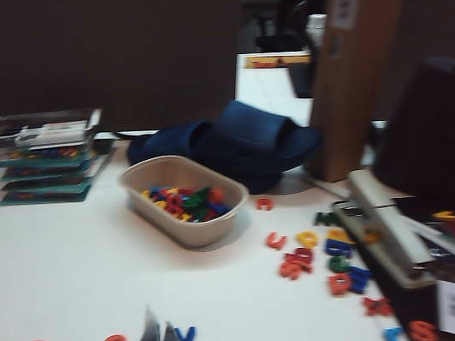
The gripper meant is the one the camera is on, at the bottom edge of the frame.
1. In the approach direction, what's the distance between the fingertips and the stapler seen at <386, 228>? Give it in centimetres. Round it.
28
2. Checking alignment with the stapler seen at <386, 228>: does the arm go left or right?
right
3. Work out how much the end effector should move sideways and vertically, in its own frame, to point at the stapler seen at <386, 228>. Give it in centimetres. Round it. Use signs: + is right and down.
(21, 18)
